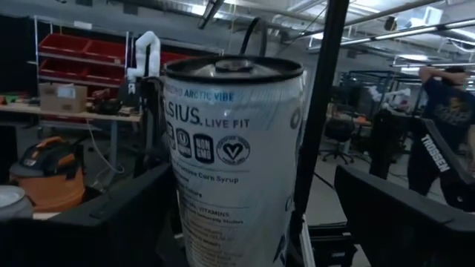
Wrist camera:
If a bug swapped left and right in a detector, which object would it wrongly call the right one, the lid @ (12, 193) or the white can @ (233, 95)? The lid
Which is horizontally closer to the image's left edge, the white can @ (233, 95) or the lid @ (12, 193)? The lid
